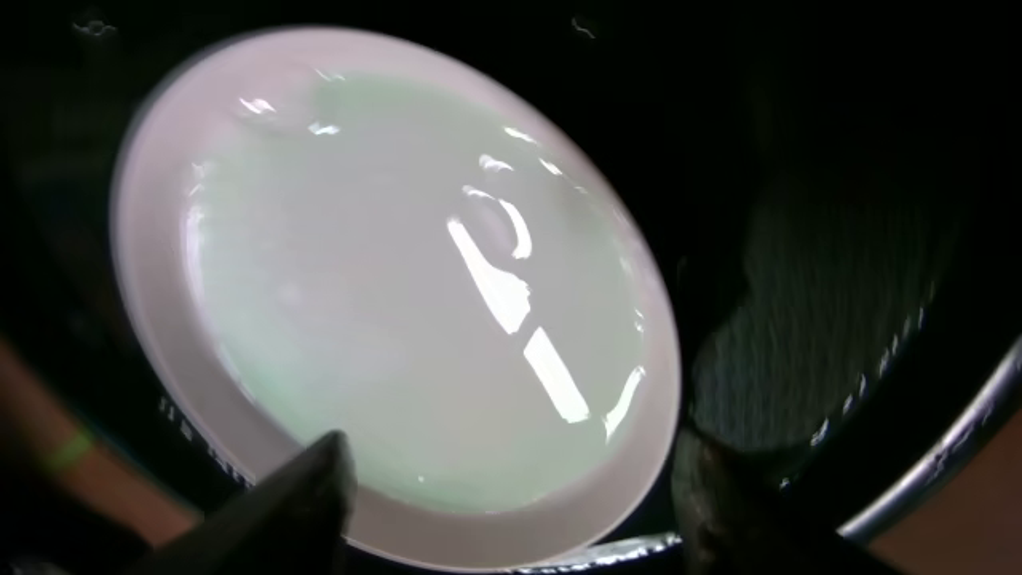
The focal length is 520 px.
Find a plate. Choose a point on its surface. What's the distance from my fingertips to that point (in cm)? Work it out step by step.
Where the fingertips would meet: pixel (505, 475), depth: about 9.5 cm
Plate: pixel (392, 286), depth: about 16.8 cm
Forward = object depth - fingertip depth = 16.8 - 9.5 = 7.3 cm
Right of the fingertips: about -3.7 cm
Down from the fingertips: about -3.4 cm
Distance = sqrt(forward^2 + right^2 + down^2) = sqrt(7.3^2 + (-3.7)^2 + (-3.4)^2) = 8.9 cm
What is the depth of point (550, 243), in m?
0.145
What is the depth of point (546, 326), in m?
0.158
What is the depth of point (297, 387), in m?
0.203
